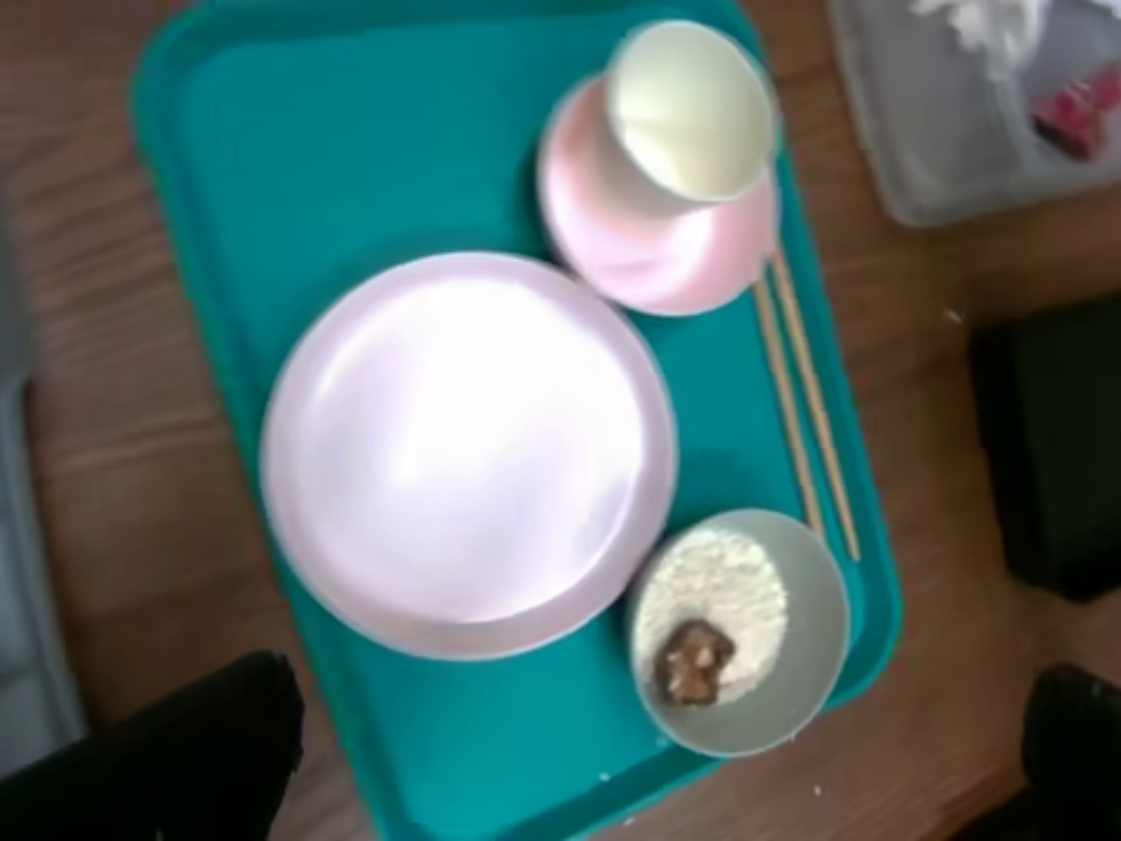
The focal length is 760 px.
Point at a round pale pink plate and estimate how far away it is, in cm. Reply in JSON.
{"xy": [468, 459], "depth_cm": 36.1}
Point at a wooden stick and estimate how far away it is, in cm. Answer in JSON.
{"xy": [795, 316], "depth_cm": 43.5}
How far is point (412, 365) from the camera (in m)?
0.35
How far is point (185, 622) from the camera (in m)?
0.32
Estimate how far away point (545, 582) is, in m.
0.37
